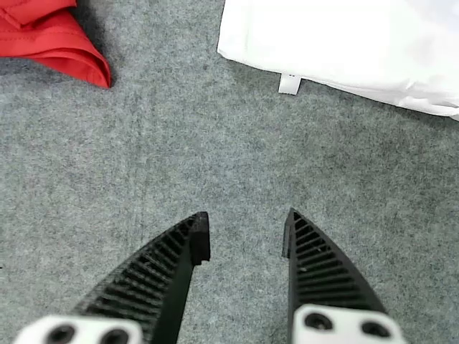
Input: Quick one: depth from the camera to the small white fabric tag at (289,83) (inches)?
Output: 9.6 inches
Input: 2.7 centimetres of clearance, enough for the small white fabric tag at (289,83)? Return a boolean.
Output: true
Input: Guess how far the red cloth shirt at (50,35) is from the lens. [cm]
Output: 22.4 centimetres
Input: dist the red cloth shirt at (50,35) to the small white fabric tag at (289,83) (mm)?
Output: 171 millimetres
